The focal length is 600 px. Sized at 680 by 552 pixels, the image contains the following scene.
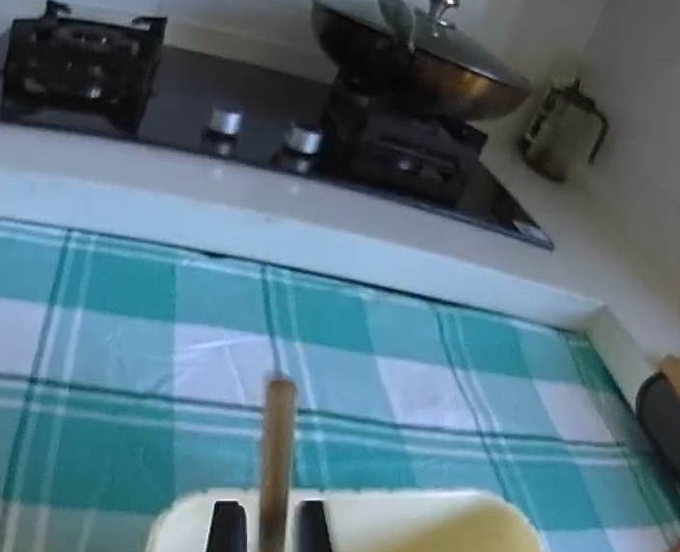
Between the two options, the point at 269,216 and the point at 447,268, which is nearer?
the point at 269,216

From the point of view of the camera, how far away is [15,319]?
0.383 metres

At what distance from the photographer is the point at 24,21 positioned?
1.946ft

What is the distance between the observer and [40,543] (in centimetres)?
25.9

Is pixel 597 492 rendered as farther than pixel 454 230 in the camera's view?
No

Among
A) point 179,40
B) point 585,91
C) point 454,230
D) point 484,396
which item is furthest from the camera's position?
point 585,91

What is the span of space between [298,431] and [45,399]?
16.9 centimetres

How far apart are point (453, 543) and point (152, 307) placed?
299 mm

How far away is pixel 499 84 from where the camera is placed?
0.693 meters

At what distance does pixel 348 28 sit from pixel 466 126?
22.0cm

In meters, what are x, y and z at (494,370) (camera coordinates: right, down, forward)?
(0.148, 0.086, 0.553)

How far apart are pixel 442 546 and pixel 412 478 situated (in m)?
0.169

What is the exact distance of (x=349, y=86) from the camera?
0.802 metres

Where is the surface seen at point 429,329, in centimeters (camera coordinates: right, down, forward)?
(8.5, 4.9, 56.2)

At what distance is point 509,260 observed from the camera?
0.640m

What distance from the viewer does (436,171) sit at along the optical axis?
2.544 ft

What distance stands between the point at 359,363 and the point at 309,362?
0.047 metres

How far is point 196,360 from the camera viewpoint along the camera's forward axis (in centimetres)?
41.7

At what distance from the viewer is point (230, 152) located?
0.594 m

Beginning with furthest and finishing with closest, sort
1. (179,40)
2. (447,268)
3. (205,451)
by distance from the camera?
(179,40) → (447,268) → (205,451)

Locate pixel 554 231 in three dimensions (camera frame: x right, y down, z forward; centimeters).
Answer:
(29.5, -6.7, 79.2)

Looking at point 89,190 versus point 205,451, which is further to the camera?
point 89,190

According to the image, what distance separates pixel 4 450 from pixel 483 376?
0.407 meters
